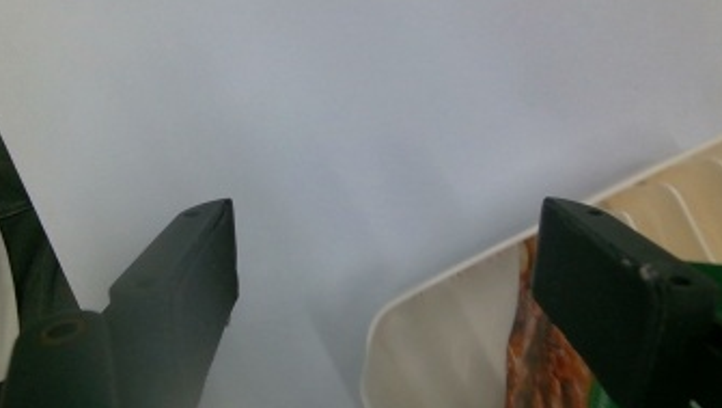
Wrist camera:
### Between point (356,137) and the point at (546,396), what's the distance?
17.9 cm

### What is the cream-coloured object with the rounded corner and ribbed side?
A tray or shallow bin

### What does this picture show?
A gripper's two dark fingers are above a pale surface, next to a cream tray with a brown and green item in it.

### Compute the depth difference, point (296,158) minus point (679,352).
22.4 cm

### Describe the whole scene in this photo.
Two dark gripper fingers reach in from the bottom of the view over a plain, pale surface. At the lower right is a cream-coloured tray with a ribbed side, holding something with a brown and green printed look. A dark object with a pale patch is partly visible at the left edge.

